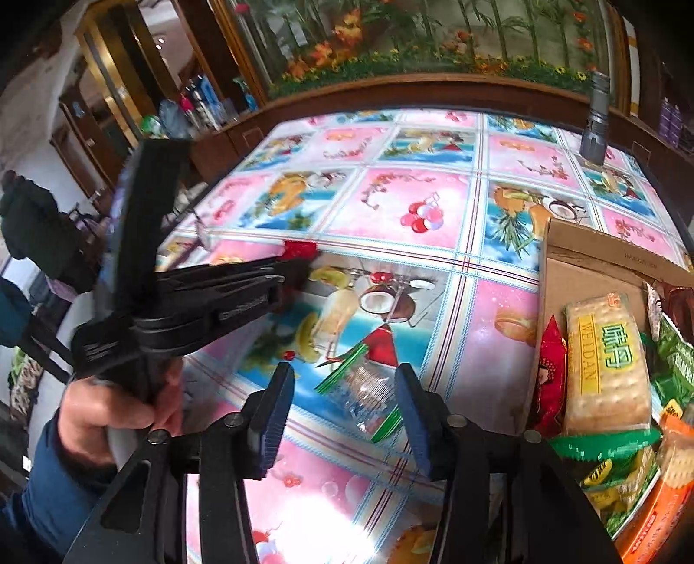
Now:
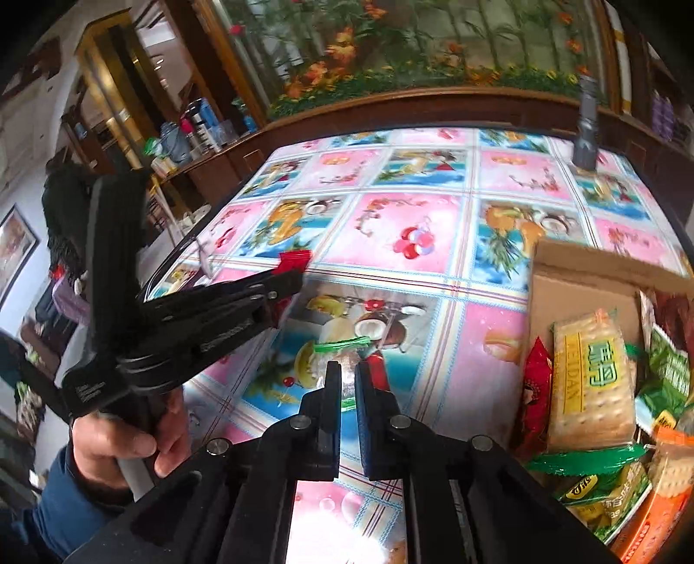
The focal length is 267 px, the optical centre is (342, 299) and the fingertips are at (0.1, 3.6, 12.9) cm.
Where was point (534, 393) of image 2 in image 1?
[549, 373]
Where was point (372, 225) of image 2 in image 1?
[379, 198]
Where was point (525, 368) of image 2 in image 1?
[540, 347]
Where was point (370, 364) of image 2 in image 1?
[378, 338]
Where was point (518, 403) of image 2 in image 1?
[534, 382]
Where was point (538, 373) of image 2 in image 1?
[553, 353]
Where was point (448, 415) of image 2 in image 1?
[460, 391]
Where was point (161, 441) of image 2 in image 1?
[159, 412]
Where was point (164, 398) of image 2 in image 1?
[162, 370]
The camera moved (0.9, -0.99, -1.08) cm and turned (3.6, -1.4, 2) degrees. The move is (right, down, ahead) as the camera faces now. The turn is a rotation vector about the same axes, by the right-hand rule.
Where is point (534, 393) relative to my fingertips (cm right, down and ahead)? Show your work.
Same point in image 1: (549, 373)
Lens distortion: too large to triangulate
Depth by eye: about 11.0 cm
Right of the camera: about 10.3 cm
Down from the camera: about 5.1 cm
Offset = (right, down, depth) - fingertips = (10.3, 5.1, 11.0) - (0.1, 3.6, 12.9) = (10.2, 1.5, -1.9) cm
Between the fingers? no
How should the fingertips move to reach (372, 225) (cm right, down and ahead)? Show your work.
Same point in image 1: (379, 198)
Lens distortion: small
With the camera's turn undone = (379, 198) rotated by (-3.6, 1.4, -2) degrees = (382, 215)
Parallax in x = 382 - 372 = 10 px
Pixels from centre = 382 - 342 = 40 px
Depth = (focal length * move right - pixels from centre * move ahead) / parallax = (267 * 0.9 - 40 * (-1.08)) / 10 = (240.3 - (-43.2)) / 10 = 283.5 / 10 = 28.4 cm
Right of the camera: about 3.3 cm
Down from the camera: about -8.1 cm
Offset = (right, down, depth) - fingertips = (3.3, -8.1, 28.4) - (0.1, 3.6, 12.9) = (3.2, -11.7, 15.5) cm
Between the fingers? no
